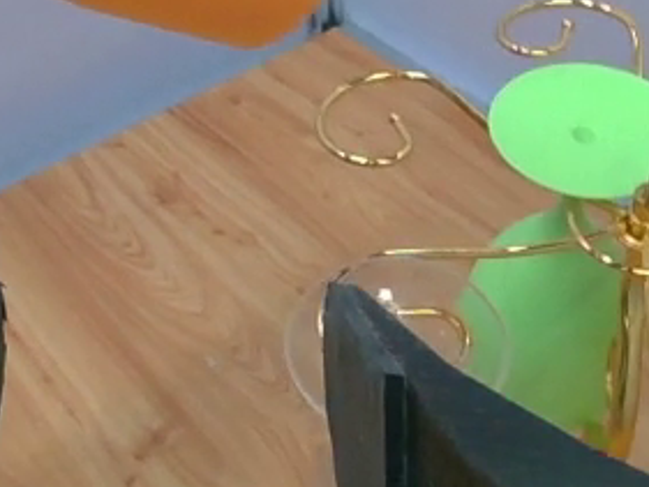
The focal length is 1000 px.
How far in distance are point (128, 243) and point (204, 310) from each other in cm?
10.4

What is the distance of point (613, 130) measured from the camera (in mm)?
395

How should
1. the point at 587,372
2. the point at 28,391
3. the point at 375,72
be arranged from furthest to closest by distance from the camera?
the point at 375,72 → the point at 28,391 → the point at 587,372

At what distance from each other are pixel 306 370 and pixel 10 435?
215 millimetres

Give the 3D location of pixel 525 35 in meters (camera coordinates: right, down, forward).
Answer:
(0.170, -0.180, 0.873)

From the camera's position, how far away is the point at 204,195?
2.838 ft

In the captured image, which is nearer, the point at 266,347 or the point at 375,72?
the point at 266,347

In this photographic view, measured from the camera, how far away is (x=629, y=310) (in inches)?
15.26

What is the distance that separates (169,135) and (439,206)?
263 millimetres

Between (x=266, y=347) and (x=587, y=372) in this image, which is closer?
(x=587, y=372)

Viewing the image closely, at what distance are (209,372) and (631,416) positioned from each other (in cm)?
38.0

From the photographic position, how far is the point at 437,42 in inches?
38.26

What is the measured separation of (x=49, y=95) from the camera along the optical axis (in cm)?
92.9

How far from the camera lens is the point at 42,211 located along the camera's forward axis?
0.856m

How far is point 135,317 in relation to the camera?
765 millimetres

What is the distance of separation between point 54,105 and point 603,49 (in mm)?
499

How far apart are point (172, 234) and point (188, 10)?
61.2 centimetres

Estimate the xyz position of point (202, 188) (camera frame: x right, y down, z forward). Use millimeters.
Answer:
(-110, -49, 871)

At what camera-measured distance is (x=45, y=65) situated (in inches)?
35.66

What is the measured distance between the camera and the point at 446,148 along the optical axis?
2.936 feet

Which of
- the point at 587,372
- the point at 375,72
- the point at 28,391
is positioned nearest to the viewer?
the point at 587,372

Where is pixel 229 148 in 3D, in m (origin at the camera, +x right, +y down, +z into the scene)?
(-0.089, -0.088, 0.908)
